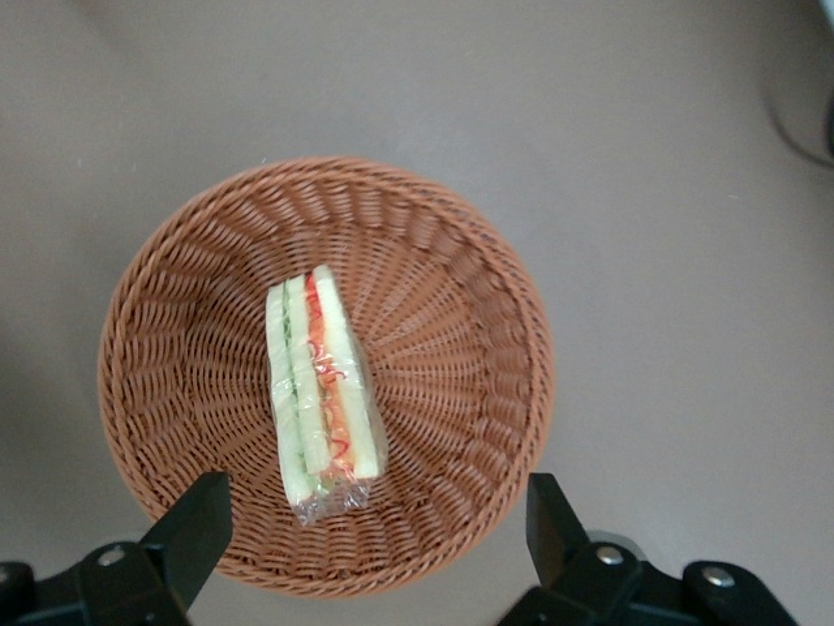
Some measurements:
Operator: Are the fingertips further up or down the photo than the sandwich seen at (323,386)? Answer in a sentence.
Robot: The fingertips are further down in the photo.
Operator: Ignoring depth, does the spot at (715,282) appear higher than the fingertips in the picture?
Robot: Yes.
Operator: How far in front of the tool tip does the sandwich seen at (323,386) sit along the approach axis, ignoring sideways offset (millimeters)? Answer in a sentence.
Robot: Looking down the gripper's axis, the fingertips are behind the sandwich seen at (323,386) by 123mm.
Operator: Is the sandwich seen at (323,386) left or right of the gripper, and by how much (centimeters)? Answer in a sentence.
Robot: The side-to-side move that centers the gripper on the sandwich seen at (323,386) is 4.2cm to the left.
